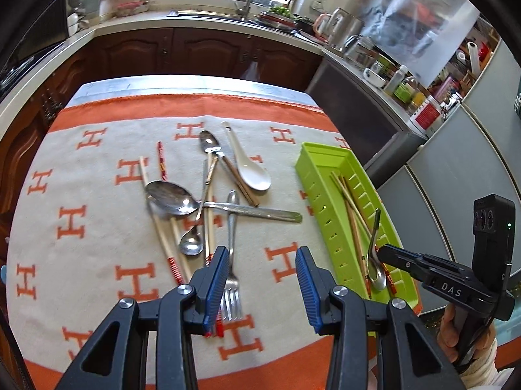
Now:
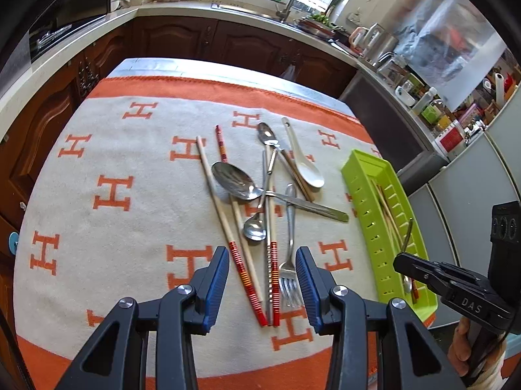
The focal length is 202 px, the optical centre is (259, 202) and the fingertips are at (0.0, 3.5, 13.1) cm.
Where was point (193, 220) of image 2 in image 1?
[136, 241]
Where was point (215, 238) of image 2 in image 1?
[155, 255]
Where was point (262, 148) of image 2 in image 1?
[204, 157]
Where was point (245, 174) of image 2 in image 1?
[182, 188]
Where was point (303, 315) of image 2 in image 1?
[250, 324]
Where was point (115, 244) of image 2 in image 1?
[76, 268]
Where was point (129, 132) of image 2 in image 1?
[82, 162]
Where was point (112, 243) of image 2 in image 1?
[74, 268]
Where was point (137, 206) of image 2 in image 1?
[90, 233]
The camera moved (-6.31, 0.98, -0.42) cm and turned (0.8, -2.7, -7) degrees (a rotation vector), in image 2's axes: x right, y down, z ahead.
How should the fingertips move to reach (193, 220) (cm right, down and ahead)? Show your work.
In image 1: (136, 241)
Lens distortion: too large to triangulate
Estimated depth ≈ 19.9 cm
Right of the camera ≈ -6.8 cm
Down from the camera ≈ 1.9 cm
Offset = (right, down, depth) - fingertips = (-6.8, 1.9, 19.9) - (0.0, 3.5, 13.1) = (-6.8, -1.6, 6.8) cm
Between the fingers? no
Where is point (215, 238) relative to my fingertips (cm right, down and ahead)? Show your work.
In image 1: (155, 255)
Lens distortion: too large to triangulate
Estimated depth ≈ 19.8 cm
Right of the camera ≈ -4.5 cm
Down from the camera ≈ 3.7 cm
Offset = (right, down, depth) - fingertips = (-4.5, 3.7, 19.8) - (0.0, 3.5, 13.1) = (-4.5, 0.2, 6.7) cm
Between the fingers? no
